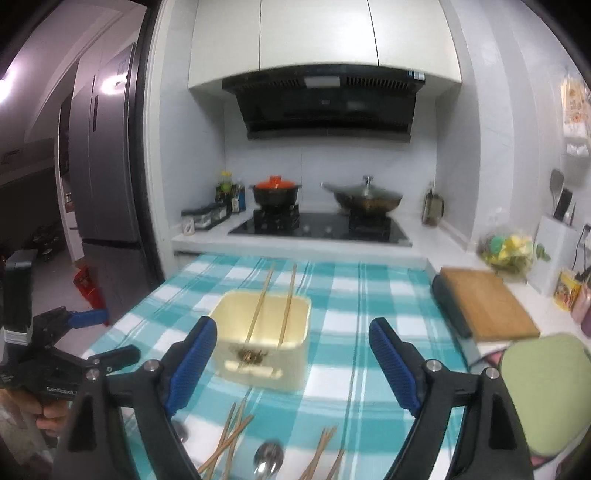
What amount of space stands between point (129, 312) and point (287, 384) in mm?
493

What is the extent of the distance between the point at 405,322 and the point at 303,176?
3.267 feet

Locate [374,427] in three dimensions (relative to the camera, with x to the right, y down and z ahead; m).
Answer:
(0.128, 0.265, 0.259)

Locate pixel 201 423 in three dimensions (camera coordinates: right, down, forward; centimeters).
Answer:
(-14.3, 26.8, 26.8)

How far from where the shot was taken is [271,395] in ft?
1.089

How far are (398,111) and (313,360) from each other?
1.088 metres

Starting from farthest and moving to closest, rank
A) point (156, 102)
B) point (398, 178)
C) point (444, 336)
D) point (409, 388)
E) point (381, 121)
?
point (398, 178), point (381, 121), point (156, 102), point (444, 336), point (409, 388)

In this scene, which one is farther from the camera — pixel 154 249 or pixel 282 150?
pixel 282 150

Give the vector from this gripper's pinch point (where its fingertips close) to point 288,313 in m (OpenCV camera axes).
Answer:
(-0.007, 0.069, 0.274)

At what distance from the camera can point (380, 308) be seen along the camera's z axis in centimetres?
53.8

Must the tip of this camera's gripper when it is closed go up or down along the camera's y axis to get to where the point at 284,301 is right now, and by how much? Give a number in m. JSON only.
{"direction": "down", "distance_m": 0.046}

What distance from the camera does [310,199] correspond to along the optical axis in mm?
1285

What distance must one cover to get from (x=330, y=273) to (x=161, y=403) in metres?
0.686

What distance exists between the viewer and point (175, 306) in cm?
56.0

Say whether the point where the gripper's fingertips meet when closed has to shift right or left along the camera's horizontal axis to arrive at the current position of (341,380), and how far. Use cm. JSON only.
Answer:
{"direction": "right", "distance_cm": 8.8}

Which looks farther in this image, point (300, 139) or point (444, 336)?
point (300, 139)

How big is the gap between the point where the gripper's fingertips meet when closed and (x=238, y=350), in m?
0.215

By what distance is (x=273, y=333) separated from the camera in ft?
1.408

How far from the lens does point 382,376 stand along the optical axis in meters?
0.351

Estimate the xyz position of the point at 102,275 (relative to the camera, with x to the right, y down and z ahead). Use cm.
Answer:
(-127.5, 13.3, 113.3)

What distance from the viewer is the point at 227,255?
2.827 feet

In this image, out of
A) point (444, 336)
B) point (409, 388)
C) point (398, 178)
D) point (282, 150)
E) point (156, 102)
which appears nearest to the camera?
point (409, 388)

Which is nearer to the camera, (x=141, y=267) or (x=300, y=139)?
(x=141, y=267)

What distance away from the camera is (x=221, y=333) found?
37.7 centimetres

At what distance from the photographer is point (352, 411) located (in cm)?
29.3

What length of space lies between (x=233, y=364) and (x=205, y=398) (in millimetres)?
94

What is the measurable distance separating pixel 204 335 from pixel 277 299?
0.311 metres
